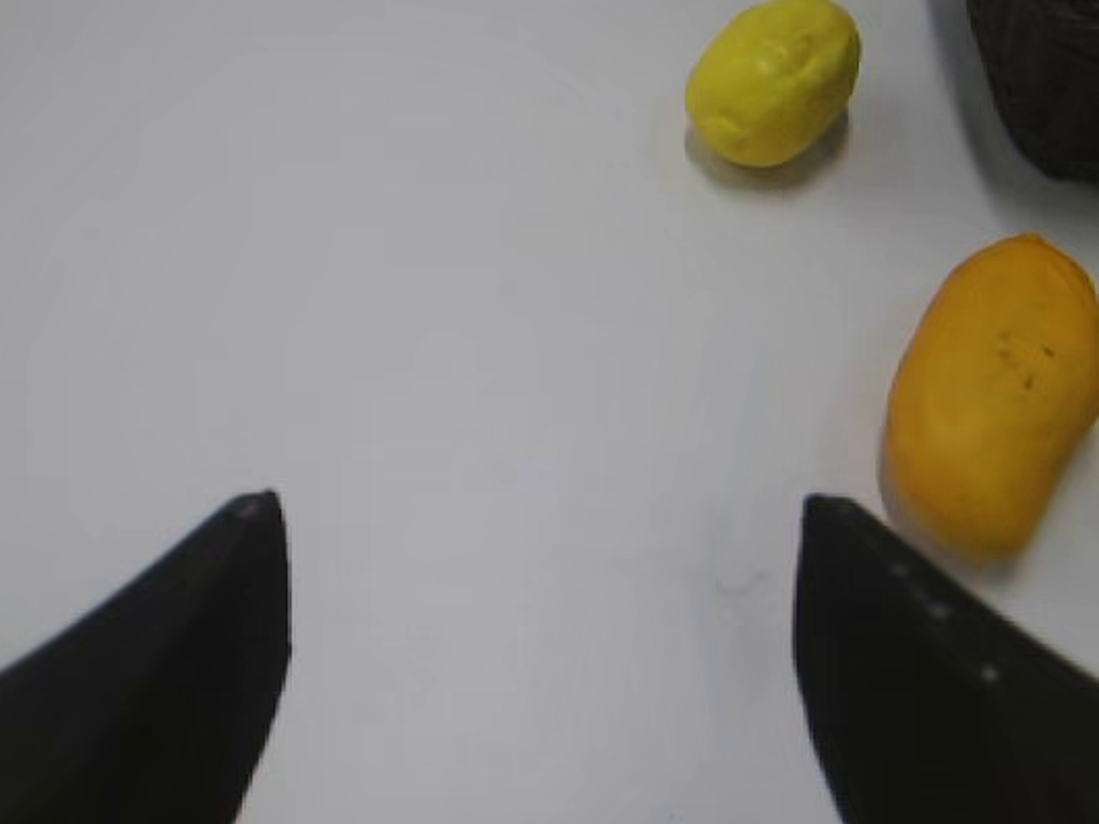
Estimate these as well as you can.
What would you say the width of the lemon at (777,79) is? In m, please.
0.080m
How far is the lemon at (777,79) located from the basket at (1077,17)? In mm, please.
106mm
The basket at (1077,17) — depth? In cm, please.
36.9cm
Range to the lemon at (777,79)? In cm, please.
40.9cm
